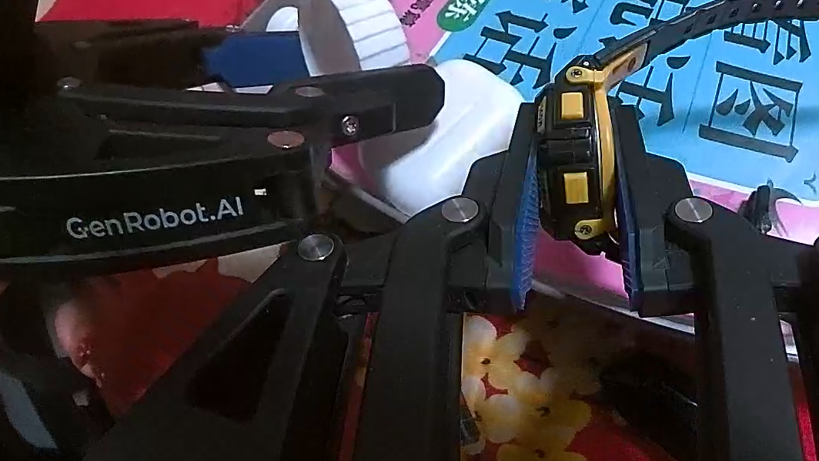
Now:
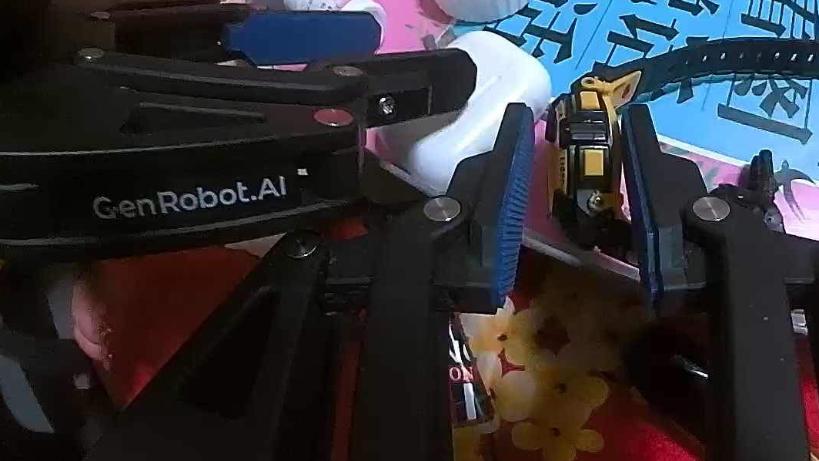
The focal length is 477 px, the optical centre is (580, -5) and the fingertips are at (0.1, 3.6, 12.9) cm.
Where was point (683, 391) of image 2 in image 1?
[665, 414]
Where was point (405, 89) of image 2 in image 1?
[367, 107]
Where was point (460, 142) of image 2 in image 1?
[440, 165]
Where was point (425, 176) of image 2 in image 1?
[395, 203]
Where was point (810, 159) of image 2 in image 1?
[795, 178]
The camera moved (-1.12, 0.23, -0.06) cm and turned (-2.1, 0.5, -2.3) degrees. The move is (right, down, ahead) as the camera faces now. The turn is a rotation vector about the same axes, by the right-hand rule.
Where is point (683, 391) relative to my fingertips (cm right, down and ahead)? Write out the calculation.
Same point in image 1: (665, 414)
Lens distortion: too large to triangulate
Depth by eye ~ 10.3 cm
Right of the camera ~ 3.1 cm
Down from the camera ~ 11.8 cm
From the fingertips = (right, down, depth) - fingertips = (3.1, 11.8, 10.3) - (0.1, 3.6, 12.9) = (3.0, 8.2, -2.6) cm
Would closing now pinch that exact spot? no
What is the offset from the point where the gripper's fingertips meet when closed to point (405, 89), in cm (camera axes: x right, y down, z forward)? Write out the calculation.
Same point in image 1: (367, 107)
Lens distortion: too large to triangulate
Depth by eye ~ 11.4 cm
Right of the camera ~ -4.5 cm
Down from the camera ~ 2.4 cm
From the fingertips = (right, down, depth) - fingertips = (-4.5, 2.4, 11.4) - (0.1, 3.6, 12.9) = (-4.6, -1.2, -1.5) cm
Would closing now pinch that exact spot? maybe
